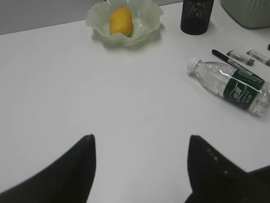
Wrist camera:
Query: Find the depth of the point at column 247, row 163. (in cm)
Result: 35.8 cm
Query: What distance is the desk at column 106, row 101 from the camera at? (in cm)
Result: 45.5 cm
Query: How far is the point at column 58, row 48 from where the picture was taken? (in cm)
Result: 58.2 cm
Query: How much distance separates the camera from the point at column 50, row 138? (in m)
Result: 0.405 m
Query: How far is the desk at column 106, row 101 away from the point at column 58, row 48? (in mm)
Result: 244 mm
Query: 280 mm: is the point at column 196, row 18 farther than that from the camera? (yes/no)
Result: yes
